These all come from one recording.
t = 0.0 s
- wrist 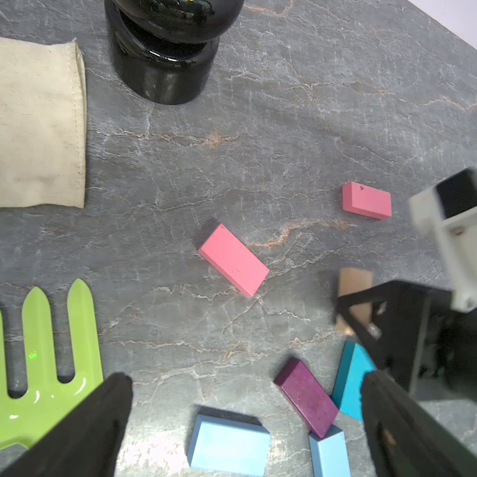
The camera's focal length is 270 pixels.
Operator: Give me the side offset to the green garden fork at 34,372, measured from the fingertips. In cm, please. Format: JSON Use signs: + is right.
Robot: {"right_cm": -13.6}
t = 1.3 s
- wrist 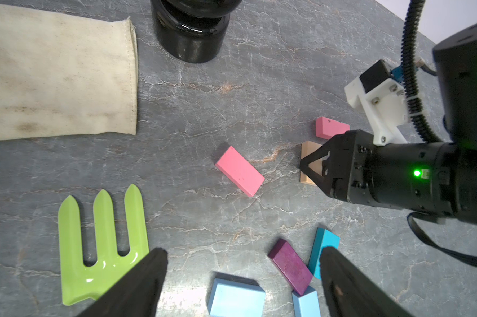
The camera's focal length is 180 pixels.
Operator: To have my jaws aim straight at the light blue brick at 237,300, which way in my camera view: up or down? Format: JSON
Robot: {"value": "down"}
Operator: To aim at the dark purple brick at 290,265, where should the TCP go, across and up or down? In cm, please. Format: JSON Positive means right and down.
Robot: {"right_cm": 6.5, "down_cm": 12.9}
